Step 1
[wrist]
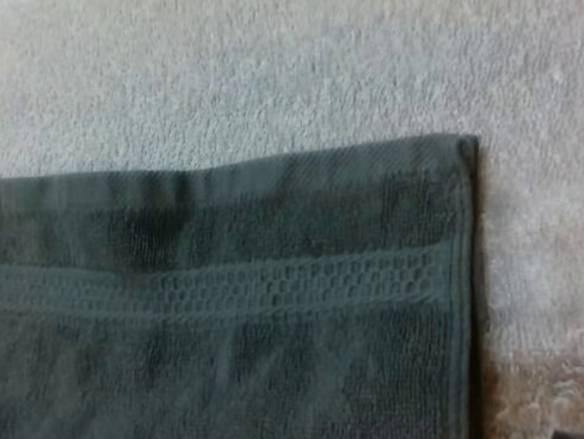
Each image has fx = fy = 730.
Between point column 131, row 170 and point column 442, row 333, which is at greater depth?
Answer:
Point column 131, row 170 is more distant.
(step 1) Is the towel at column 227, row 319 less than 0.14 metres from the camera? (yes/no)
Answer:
No.
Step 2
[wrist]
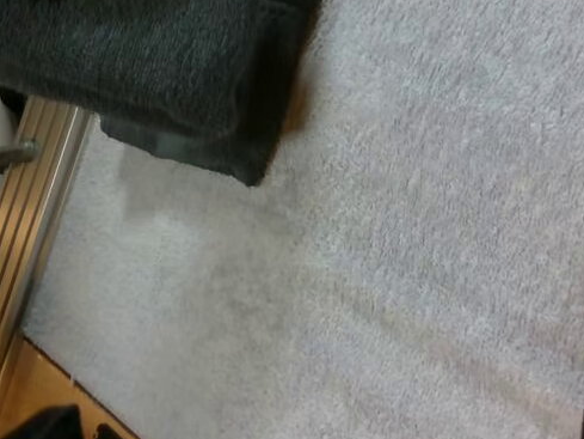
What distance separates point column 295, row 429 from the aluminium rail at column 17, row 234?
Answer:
Roughly 0.375 metres.
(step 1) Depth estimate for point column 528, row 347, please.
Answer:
Around 0.267 metres.
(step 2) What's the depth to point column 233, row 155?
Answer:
Somewhere near 0.452 metres.
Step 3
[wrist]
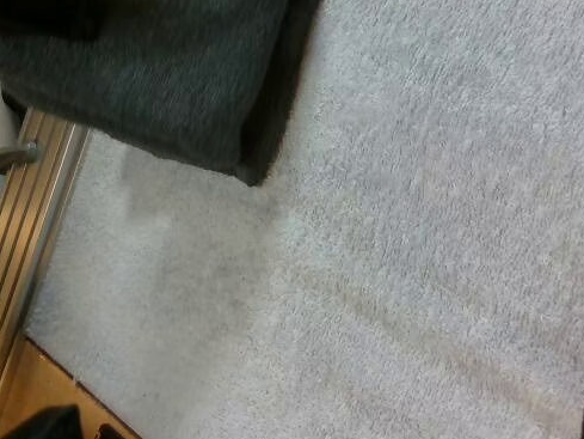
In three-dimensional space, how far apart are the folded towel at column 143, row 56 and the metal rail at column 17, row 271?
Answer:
~0.335 metres
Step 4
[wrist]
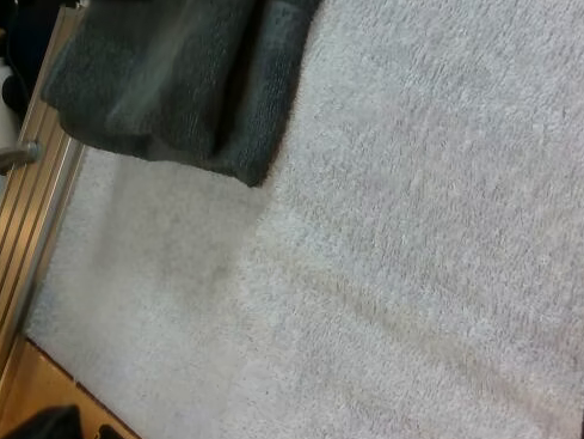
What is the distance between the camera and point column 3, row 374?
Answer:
That's 0.681 metres.
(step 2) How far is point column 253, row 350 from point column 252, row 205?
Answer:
Somewhere around 0.091 metres.
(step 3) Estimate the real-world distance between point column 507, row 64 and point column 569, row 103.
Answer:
About 0.040 metres apart.
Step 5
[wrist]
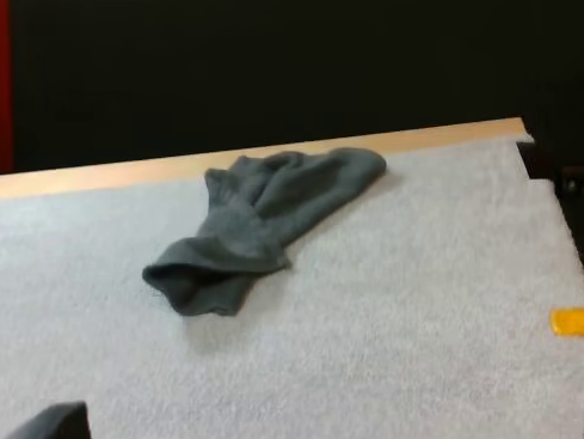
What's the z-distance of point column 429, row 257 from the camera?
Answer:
It's about 0.556 metres away.
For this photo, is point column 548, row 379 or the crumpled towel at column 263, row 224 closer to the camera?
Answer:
Pretty sure it's point column 548, row 379.
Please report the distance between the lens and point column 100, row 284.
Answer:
Its depth is about 0.598 metres.
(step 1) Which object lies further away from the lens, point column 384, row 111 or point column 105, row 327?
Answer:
Point column 105, row 327, by depth.
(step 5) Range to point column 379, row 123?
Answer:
1.211 metres.
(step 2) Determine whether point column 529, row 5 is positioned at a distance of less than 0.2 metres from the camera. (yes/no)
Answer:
No.
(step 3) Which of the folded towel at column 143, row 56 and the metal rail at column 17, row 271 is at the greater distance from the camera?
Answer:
The metal rail, I'd say.
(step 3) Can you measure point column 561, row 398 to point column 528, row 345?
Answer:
That's roughly 0.027 metres.
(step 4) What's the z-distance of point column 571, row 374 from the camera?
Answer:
Somewhere near 0.318 metres.
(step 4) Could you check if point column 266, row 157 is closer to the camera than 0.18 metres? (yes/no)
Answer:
No.
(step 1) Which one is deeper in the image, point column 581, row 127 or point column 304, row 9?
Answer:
Farther: point column 304, row 9
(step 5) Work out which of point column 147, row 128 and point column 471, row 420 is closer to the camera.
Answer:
Point column 471, row 420 is nearer the lens.
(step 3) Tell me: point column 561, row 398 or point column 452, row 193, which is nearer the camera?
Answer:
It looks like point column 561, row 398 is nearer.
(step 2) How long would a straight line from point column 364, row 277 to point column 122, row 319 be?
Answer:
Looks like 0.230 metres.
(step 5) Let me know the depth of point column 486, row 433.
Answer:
It's 0.435 metres away.
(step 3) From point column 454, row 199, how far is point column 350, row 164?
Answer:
Approximately 0.070 metres.
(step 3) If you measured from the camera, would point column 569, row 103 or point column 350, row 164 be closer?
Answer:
The nearer one is point column 569, row 103.
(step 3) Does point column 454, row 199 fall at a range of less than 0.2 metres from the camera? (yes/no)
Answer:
No.
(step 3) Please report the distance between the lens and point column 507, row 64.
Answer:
I'd say 0.360 metres.
